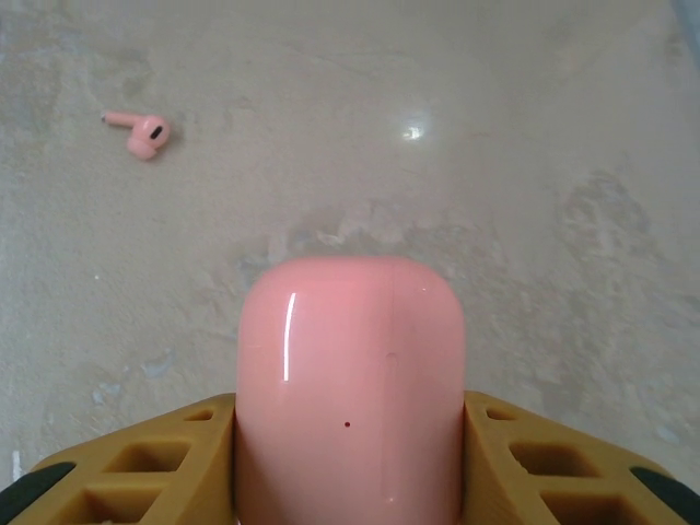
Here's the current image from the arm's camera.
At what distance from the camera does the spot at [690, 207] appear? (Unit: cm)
32.7 centimeters

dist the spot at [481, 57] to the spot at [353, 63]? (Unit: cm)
10.1 centimeters

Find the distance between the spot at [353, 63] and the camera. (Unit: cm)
27.1 centimeters

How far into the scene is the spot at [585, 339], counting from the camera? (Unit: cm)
26.4 centimeters

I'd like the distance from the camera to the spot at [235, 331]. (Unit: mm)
205 millimeters

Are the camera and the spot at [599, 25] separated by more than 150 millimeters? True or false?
True

